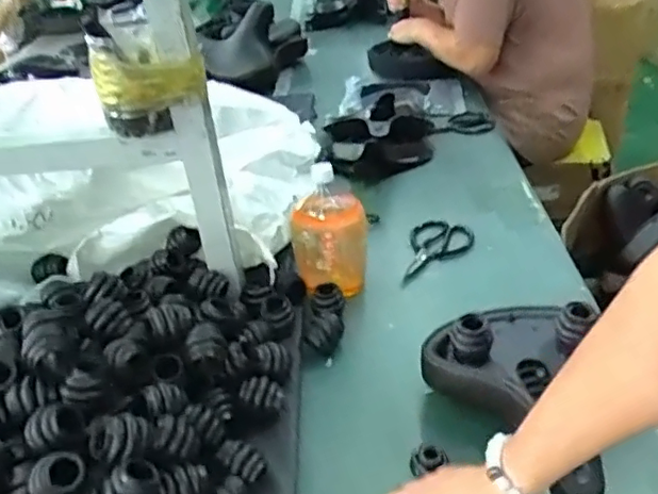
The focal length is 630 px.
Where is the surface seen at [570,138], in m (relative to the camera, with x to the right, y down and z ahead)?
(0.667, -0.299, 1.746)

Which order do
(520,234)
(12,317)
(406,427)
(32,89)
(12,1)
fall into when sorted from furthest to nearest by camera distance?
(12,1), (32,89), (520,234), (406,427), (12,317)

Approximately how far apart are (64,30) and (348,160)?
1.78m

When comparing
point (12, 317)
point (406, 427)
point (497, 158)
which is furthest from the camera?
point (497, 158)

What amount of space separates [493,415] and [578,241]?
0.58m

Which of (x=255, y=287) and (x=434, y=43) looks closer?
(x=255, y=287)

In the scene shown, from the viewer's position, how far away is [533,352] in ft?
2.47

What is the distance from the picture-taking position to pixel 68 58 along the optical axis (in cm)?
214.2

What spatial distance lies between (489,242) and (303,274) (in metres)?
0.32

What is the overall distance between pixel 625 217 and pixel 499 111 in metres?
0.63

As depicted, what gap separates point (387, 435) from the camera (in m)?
0.83

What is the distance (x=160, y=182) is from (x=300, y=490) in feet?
1.54

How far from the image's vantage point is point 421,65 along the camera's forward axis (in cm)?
183.2

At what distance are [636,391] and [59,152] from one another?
2.276 ft

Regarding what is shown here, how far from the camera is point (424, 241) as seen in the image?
1.05m

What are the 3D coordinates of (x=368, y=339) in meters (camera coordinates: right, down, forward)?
(0.056, 0.129, 0.882)

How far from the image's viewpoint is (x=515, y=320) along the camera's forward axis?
0.80 m

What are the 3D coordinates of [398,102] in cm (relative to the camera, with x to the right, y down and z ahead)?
(16.5, -34.1, 149.2)

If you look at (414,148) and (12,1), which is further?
(12,1)

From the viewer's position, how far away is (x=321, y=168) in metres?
0.89

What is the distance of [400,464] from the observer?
82.2 cm

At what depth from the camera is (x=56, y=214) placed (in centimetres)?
91.6

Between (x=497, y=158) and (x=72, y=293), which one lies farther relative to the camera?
(x=497, y=158)
